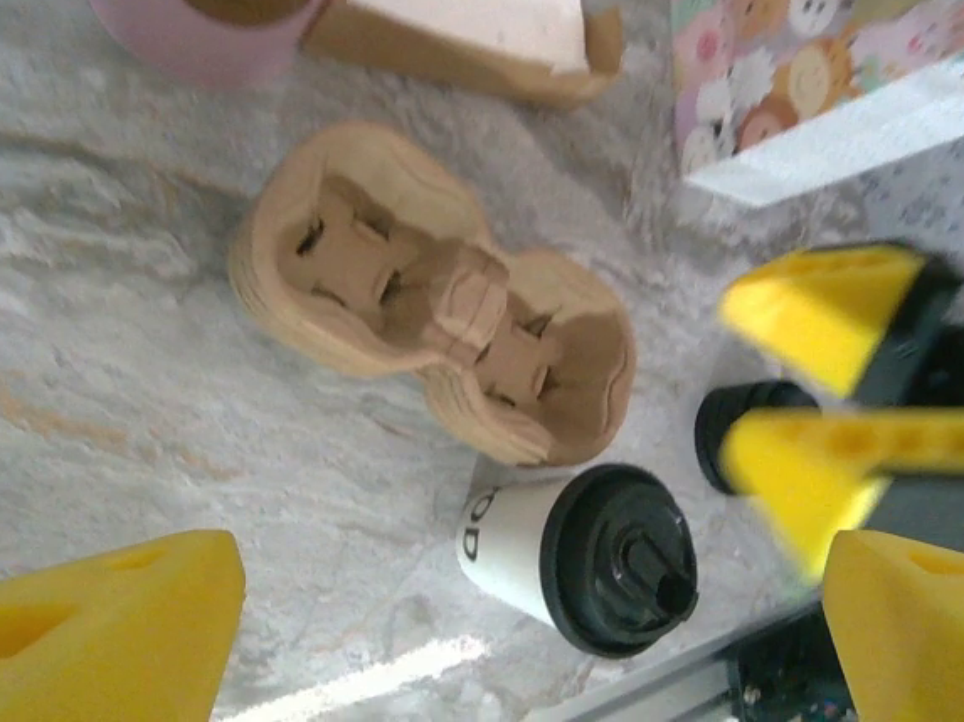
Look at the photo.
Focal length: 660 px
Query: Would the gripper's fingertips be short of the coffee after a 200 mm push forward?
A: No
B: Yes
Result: A
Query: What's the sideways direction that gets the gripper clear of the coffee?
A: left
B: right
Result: A
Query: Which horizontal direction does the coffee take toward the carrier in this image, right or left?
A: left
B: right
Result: A
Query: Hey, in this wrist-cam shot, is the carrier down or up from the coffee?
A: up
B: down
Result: A
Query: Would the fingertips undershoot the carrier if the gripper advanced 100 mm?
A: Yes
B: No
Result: A
